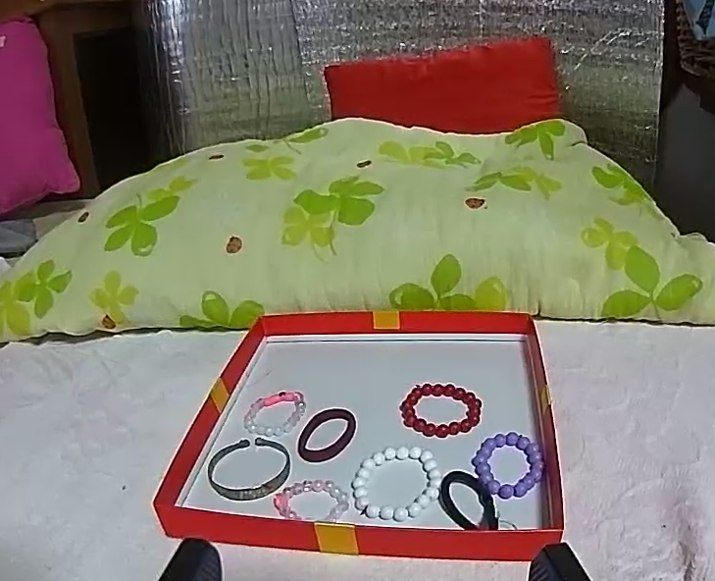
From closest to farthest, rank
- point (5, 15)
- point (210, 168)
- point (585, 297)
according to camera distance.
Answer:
point (585, 297)
point (210, 168)
point (5, 15)

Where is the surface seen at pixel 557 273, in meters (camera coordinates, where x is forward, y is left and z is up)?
(0.584, -0.200, 0.021)

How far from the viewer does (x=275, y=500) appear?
394 mm

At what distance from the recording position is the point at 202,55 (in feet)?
3.743

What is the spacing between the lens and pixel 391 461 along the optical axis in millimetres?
423

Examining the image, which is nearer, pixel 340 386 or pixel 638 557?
pixel 638 557

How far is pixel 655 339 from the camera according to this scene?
56.6cm

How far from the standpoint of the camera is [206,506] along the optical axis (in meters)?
0.397

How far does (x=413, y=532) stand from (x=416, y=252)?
32.6cm

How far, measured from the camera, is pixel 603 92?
101.5 cm

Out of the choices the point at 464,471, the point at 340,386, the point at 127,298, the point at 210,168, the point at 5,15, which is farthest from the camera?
the point at 5,15

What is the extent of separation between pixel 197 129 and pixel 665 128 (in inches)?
36.85

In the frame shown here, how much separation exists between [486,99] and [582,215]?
48.1 cm

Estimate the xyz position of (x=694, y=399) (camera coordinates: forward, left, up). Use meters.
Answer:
(0.470, -0.300, -0.088)

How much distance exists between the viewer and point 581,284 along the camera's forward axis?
58.2 centimetres

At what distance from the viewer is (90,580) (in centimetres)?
34.4

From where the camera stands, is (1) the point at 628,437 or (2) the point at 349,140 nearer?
(1) the point at 628,437

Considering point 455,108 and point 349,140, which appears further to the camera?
point 455,108

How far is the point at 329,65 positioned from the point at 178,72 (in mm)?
318

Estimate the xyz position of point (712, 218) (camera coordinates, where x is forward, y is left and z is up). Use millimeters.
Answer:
(1065, -710, 171)

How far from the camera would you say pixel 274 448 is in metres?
0.448

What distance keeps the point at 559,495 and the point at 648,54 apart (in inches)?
36.07

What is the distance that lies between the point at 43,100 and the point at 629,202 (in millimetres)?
916
